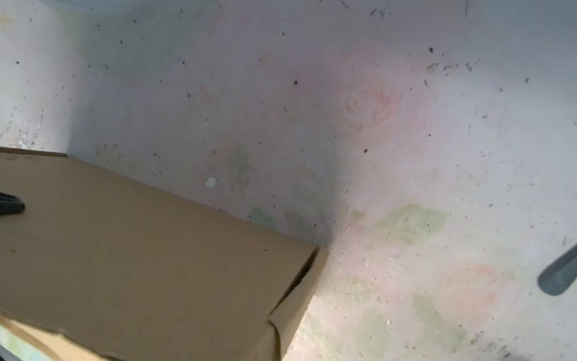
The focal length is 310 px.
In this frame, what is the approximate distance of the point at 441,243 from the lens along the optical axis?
0.815 ft

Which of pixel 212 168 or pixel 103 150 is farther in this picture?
pixel 103 150

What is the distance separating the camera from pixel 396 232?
25.4 centimetres

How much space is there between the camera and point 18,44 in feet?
1.069

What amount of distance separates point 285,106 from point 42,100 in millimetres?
267

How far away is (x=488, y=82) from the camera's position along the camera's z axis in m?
0.241

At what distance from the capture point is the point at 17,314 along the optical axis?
81 mm

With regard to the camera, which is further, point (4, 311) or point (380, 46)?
point (380, 46)

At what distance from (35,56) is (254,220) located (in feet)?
0.940

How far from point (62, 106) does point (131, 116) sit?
88mm

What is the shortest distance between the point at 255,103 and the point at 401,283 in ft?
0.590

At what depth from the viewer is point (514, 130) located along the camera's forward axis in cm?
23.8

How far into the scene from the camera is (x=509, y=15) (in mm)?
238

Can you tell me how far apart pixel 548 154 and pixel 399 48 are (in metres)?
0.118

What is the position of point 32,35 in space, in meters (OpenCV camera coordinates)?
(-0.268, -0.140, 0.321)

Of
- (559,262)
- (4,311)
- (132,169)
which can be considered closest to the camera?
(4,311)

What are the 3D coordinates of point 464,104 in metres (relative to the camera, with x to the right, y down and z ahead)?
(0.119, -0.046, 0.244)

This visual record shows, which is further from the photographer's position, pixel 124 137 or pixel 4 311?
pixel 124 137

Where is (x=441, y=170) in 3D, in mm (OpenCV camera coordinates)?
(108, -4, 248)

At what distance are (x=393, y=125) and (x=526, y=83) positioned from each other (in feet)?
0.265

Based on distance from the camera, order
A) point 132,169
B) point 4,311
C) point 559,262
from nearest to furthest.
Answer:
point 4,311, point 559,262, point 132,169

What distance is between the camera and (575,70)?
0.761ft

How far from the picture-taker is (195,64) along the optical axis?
0.284 meters
